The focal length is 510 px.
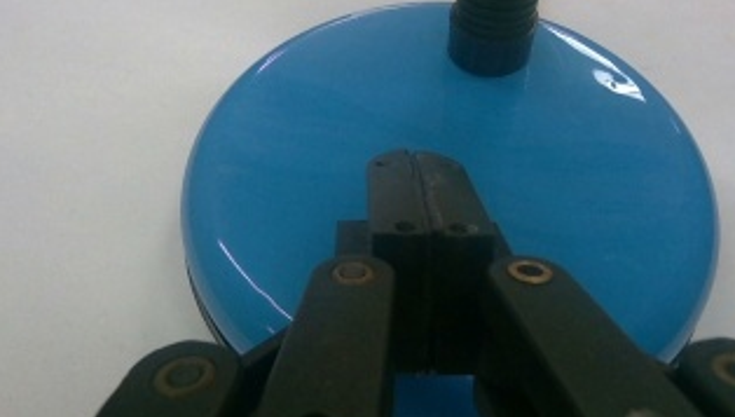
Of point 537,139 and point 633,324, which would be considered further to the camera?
point 537,139

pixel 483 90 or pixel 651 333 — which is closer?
pixel 651 333

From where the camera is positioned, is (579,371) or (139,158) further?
(139,158)

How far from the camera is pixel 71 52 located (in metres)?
0.201

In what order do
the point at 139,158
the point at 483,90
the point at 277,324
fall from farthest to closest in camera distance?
the point at 139,158 > the point at 483,90 > the point at 277,324

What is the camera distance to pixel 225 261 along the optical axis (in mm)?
116

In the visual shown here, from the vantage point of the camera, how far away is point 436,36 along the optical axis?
15.8 cm

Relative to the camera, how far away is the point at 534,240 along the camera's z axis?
0.116m

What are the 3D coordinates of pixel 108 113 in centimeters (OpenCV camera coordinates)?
(-9.1, -3.4, 18.0)

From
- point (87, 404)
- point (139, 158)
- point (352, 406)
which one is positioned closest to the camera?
point (352, 406)

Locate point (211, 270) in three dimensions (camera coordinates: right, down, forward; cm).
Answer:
(-3.6, 1.4, 11.7)

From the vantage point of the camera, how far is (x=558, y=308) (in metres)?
0.066

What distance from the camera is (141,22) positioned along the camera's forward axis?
0.212 metres

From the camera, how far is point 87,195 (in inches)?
6.22

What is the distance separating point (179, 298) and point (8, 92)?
0.386 feet

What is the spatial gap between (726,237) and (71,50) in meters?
0.240

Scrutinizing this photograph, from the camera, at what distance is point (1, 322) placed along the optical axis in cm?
13.4

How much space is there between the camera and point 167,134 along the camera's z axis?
0.173m

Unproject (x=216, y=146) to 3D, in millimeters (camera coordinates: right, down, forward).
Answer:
(-40, -16, 134)

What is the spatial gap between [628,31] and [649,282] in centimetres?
13.1

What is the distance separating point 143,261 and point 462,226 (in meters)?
0.100

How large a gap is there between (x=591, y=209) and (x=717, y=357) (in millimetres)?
66

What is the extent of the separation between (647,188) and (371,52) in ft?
0.280
